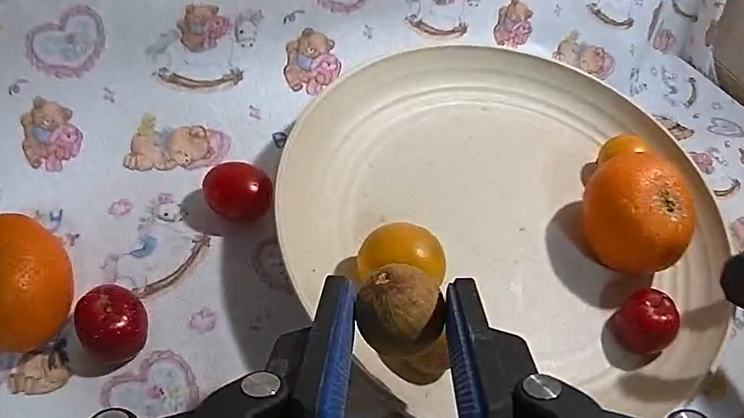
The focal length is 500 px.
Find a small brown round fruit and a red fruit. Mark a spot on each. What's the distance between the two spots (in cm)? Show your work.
Small brown round fruit: pixel (398, 303), depth ≈ 11.5 cm
Red fruit: pixel (111, 322), depth ≈ 13.7 cm
Difference in the image plane ≈ 9.5 cm
Depth difference = 13.7 - 11.5 = 2.2 cm
Total distance = sqrt(difference in the image plane^2 + depth difference^2) = sqrt(9.5^2 + 2.2^2) = 9.8 cm
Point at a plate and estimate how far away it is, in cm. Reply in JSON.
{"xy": [470, 143], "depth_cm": 22.9}
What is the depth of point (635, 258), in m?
0.173
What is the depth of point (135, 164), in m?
0.201
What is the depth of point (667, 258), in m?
0.170
